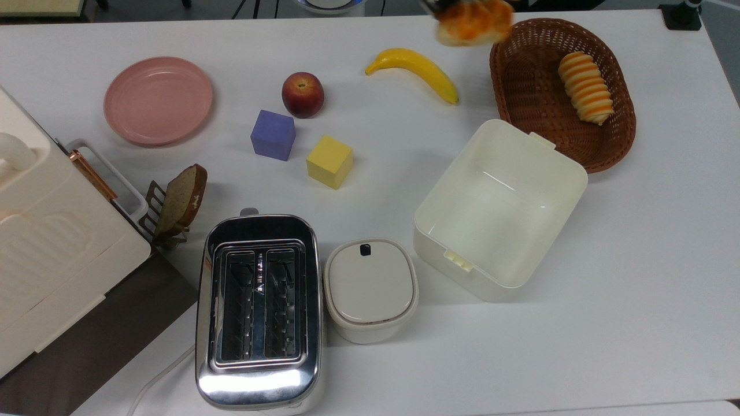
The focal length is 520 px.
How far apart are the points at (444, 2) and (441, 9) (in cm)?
3.0
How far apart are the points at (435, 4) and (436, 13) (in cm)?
7.5
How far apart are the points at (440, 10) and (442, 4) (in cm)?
2.4
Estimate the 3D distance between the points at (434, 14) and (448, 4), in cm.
2.3
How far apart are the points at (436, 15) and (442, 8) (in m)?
0.027
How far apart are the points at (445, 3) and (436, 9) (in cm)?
1.8
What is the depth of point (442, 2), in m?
0.704
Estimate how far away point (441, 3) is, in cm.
70.6
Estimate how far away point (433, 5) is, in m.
0.667
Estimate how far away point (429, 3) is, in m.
0.654
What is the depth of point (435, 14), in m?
0.746
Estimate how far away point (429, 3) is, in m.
0.654
